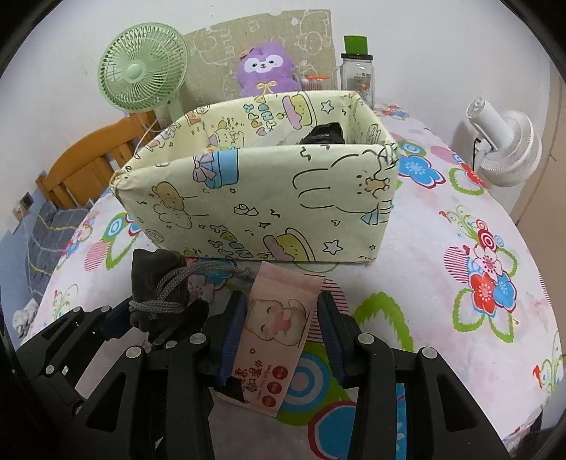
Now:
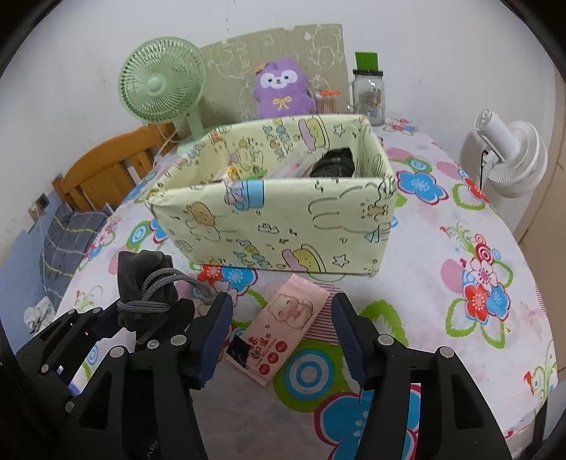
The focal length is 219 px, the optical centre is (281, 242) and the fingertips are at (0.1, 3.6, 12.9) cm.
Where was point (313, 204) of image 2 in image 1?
[298, 176]
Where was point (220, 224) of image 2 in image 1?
[190, 207]
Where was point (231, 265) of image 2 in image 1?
[208, 256]
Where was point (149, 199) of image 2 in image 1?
[113, 183]
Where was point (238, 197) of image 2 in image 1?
[208, 172]
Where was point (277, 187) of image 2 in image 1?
[253, 157]
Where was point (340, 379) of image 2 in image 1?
[336, 387]
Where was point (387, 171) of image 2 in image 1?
[387, 139]
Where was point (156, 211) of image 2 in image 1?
[122, 197]
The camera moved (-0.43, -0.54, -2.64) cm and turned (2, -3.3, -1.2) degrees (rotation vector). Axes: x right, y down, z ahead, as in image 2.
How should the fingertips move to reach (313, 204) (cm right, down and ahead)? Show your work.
Same point in image 1: (298, 176)
Lens distortion: small
With the camera's turn undone = (298, 176) rotated by (-2, 3.3, 1.2) degrees = (312, 184)
Parallax in y = 184 − 204 = -20 px
Pixels from centre = 184 − 242 = -58 px
Depth = (focal length × move down − pixels from centre × move ahead) ÷ parallax = (219 × (-0.54) − (-58) × (-2.64)) ÷ (-20) = (-118.26 − 153.12) ÷ (-20) = -271.38 ÷ (-20) = 13.6 cm
Right of the camera = (x − centre x) × depth ÷ focal length = (313 − 281) × 13.6 ÷ 219 = 2.0 cm
Down from the camera = (y − centre y) × depth ÷ focal length = (204 − 242) × 13.6 ÷ 219 = -2.4 cm
Offset = (right, down, depth) − fingertips = (2.0, -2.4, 13.6) − (0.1, 3.6, 12.9) = (1.9, -6.0, 0.7) cm
Between the fingers? no
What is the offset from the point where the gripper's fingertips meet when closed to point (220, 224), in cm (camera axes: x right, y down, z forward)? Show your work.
Same point in image 1: (190, 207)
Lens distortion: too large to triangulate
Depth by eye ≈ 16.1 cm
Right of the camera = (x − centre x) × depth ÷ focal length = (220 − 281) × 16.1 ÷ 219 = -4.5 cm
Down from the camera = (y − centre y) × depth ÷ focal length = (224 − 242) × 16.1 ÷ 219 = -1.3 cm
Offset = (right, down, depth) − fingertips = (-4.5, -1.3, 16.1) − (0.1, 3.6, 12.9) = (-4.6, -4.9, 3.2) cm
Between the fingers? no
